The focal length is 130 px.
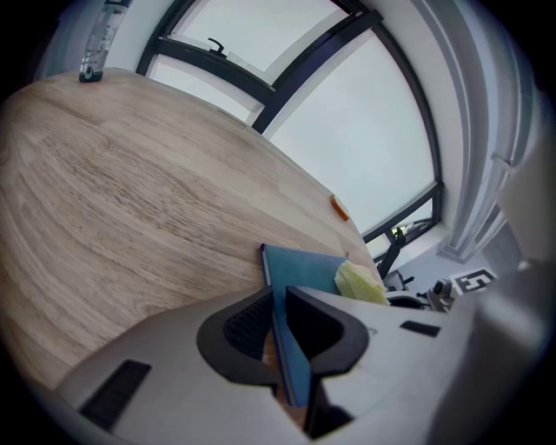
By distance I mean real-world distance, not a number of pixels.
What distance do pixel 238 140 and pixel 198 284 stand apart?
31.5 cm

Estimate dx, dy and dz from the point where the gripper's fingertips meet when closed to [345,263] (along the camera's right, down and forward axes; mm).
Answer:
(88, 6, 60)

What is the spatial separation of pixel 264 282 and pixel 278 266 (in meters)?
0.021

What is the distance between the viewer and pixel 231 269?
10.2 cm

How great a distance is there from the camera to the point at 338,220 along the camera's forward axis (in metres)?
0.410

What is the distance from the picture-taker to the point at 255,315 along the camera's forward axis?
7.5 centimetres

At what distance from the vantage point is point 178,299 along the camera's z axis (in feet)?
0.212

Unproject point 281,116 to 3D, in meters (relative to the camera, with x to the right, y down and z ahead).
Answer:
(0.020, -0.648, 0.679)

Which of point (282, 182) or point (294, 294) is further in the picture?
point (282, 182)

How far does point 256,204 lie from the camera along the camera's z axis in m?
0.176

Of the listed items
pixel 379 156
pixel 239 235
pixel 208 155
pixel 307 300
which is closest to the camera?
pixel 307 300

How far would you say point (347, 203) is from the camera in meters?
1.164

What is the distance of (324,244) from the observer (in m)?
0.238

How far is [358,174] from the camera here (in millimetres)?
947

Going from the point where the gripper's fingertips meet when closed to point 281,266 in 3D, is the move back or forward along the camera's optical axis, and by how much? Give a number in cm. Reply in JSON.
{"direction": "forward", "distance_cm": 2.0}

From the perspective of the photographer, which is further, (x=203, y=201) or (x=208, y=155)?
(x=208, y=155)

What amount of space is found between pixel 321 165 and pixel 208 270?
1012 mm

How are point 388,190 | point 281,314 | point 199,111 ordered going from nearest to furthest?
point 281,314
point 199,111
point 388,190

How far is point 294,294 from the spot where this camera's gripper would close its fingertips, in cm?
1.7

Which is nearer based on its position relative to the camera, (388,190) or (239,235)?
(239,235)

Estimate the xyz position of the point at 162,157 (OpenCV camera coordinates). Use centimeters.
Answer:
(-13.2, -7.4, 11.3)

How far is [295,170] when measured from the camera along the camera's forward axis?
1.402ft

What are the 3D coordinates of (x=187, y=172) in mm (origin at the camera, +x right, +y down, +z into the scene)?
(-103, -57, 127)

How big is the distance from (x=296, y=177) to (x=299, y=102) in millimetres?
633

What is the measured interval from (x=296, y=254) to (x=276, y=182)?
0.164 metres

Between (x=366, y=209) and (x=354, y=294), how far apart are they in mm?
1380

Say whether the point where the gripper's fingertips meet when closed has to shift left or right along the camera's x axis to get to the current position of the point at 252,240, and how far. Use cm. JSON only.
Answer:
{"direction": "left", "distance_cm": 3.5}
